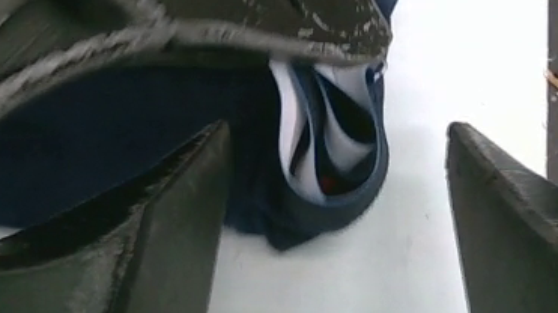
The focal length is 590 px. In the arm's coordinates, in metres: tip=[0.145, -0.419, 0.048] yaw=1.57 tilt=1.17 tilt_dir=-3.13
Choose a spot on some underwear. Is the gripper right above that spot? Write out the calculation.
Underwear: pixel (328, 142)
Going straight down, the gripper lands at: (336, 140)
Error right in the picture ≈ -0.002 m
Error up in the picture ≈ -0.001 m
Picture right, in the arm's axes = (cos(yaw), sin(yaw)) = (cos(1.57), sin(1.57)) = (0.001, 1.000)
Picture up, in the arm's axes = (-sin(yaw), cos(yaw)) = (-1.000, 0.001)
Move = error right × picture right + error up × picture up = -0.002 × (0.001, 1.000) + (-0.001) × (-1.000, 0.001) = (0.001, -0.002) m
Goal = tip + move = (0.145, -0.419) + (0.001, -0.002) = (0.146, -0.421) m
Distance to move = √(0.001² + (-0.002)²) = 0.002 m
Lined up (within 0.02 m)? 0.002 < 0.02, so yes
